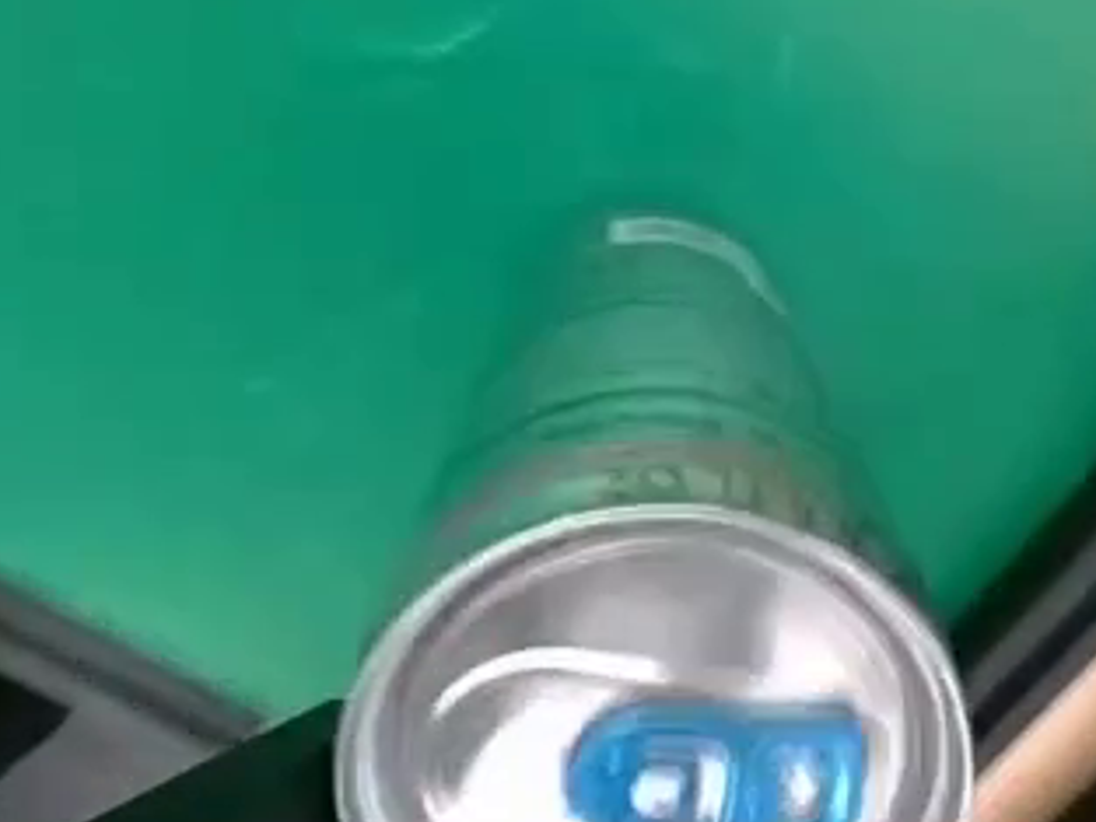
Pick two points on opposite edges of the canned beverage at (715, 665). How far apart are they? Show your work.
Real size ≈ 4.6 cm
Edges: (432, 543), (969, 775)
Size in the image = √((969 − 432)² + (775 − 543)²) = 585 px
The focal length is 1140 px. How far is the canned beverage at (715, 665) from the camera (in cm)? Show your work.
Distance = focal length × real size ÷ size in the image = 1140 × 4.6 ÷ 585 = 9.0 cm
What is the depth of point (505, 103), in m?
0.187
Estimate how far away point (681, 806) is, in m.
0.088
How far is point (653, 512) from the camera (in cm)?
8.5
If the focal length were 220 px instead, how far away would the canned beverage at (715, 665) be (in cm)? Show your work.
Distance = focal length × real size ÷ size in the image = 220 × 4.6 ÷ 585 = 1.7 cm
